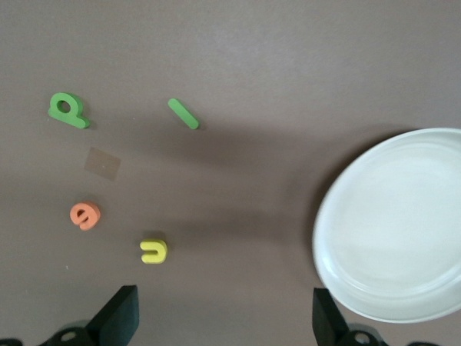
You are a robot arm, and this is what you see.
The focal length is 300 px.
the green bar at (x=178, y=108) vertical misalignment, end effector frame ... up by 11.5 centimetres
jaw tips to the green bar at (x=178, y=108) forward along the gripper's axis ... 10.8 centimetres
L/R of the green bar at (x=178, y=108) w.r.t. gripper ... left
